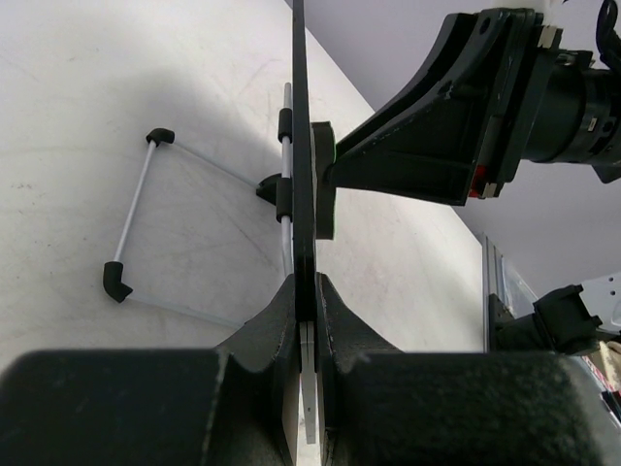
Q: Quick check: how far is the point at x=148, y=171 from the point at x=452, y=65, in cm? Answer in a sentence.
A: Between the point at x=148, y=171 and the point at x=452, y=65, the distance is 23.1 cm.
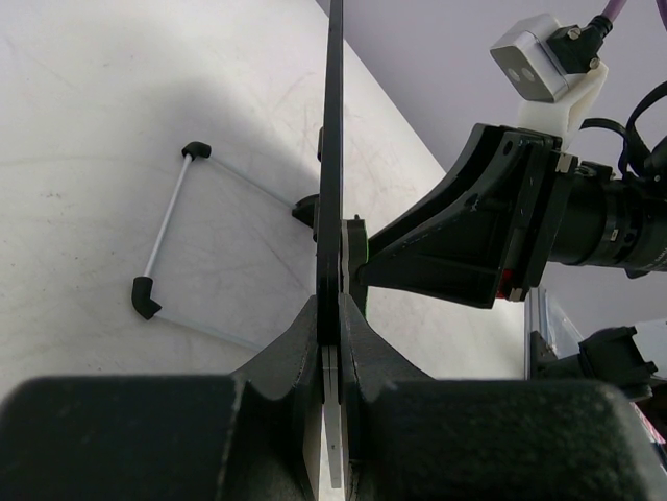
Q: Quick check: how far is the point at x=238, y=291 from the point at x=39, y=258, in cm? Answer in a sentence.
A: Between the point at x=238, y=291 and the point at x=39, y=258, the distance is 12.4 cm.
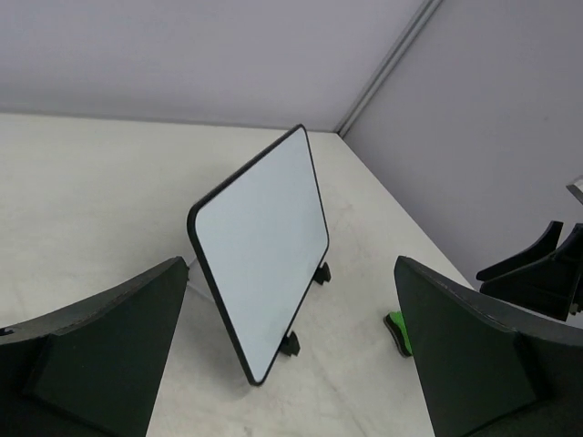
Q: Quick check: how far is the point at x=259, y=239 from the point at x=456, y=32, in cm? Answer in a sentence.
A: Between the point at x=259, y=239 and the point at x=456, y=32, the distance is 74.4 cm.
